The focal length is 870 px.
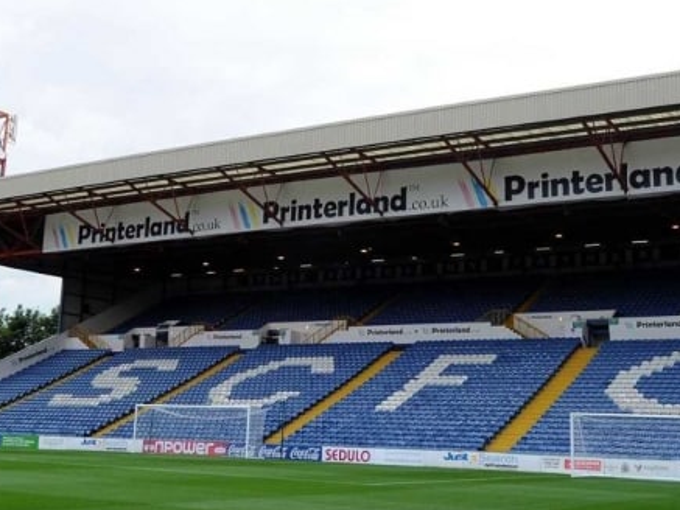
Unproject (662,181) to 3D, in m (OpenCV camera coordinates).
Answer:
(10.64, -2.47, 27.73)

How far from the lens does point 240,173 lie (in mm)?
35796

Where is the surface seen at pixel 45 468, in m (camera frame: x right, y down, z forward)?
(-7.46, 5.50, 23.27)

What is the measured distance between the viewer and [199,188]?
126 ft

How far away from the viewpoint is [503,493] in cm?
1728

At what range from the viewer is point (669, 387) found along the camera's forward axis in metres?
28.8

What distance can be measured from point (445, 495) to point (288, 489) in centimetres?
328

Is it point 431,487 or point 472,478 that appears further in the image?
point 472,478

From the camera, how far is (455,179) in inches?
1254

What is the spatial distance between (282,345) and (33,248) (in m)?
13.1

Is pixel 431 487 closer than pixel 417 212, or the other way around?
pixel 431 487

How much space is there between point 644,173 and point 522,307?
42.3 feet

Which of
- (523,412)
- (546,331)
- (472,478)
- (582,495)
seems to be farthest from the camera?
(546,331)

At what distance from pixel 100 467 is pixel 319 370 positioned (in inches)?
615

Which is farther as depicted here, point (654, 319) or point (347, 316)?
point (347, 316)

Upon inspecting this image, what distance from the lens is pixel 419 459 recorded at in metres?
28.1

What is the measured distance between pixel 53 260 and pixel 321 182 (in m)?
20.2

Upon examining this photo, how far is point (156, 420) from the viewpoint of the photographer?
36.6m

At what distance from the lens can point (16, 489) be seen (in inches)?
663

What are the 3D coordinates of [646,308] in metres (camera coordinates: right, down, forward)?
(13.03, 2.28, 35.64)

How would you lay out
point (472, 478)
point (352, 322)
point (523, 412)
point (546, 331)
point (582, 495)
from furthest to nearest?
point (352, 322)
point (546, 331)
point (523, 412)
point (472, 478)
point (582, 495)

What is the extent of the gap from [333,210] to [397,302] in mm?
11232

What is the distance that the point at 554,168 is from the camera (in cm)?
2989
